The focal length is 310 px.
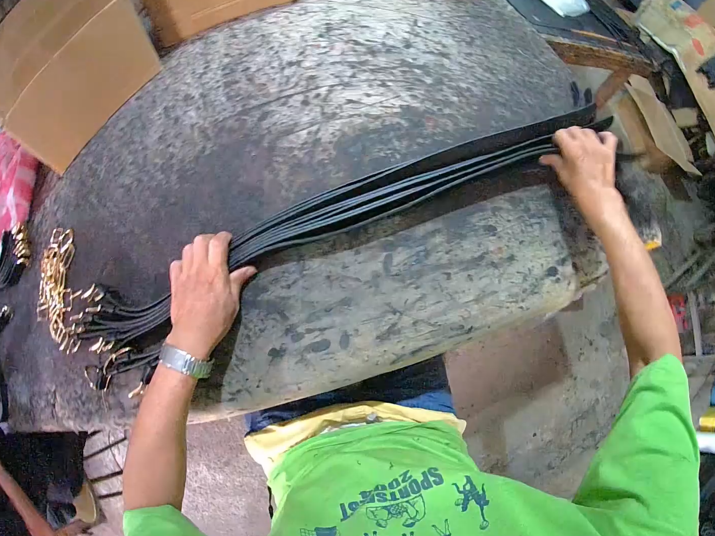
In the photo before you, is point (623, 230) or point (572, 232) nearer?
point (623, 230)

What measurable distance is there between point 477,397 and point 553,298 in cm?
83.9

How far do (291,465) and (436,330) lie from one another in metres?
0.302

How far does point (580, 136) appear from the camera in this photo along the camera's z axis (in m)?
0.331

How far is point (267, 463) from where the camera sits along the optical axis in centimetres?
43.1

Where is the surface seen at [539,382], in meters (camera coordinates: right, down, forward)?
(0.733, 0.475, 1.054)

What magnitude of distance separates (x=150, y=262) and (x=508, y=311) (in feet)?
1.667

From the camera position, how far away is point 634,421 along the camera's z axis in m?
0.171

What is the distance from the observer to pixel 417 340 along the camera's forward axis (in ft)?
1.204

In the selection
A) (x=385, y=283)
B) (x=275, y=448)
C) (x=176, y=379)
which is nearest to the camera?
(x=176, y=379)

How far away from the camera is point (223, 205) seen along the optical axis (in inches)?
16.11

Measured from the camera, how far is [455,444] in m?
0.416

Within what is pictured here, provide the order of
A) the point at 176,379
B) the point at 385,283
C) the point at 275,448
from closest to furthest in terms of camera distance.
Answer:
the point at 176,379, the point at 385,283, the point at 275,448

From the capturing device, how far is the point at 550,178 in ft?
1.340

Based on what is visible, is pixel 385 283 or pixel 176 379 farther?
pixel 385 283

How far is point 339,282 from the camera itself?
38.6 cm

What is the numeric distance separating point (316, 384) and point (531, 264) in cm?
33.0

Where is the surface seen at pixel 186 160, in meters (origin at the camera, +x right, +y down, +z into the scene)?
(-0.276, -0.169, 0.423)

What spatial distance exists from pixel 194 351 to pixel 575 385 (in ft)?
4.568

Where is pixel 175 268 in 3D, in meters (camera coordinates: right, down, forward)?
(-0.228, 0.001, 0.342)

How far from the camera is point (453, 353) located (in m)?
1.096

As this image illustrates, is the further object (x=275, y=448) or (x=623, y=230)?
(x=275, y=448)

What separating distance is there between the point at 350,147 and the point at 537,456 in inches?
53.17
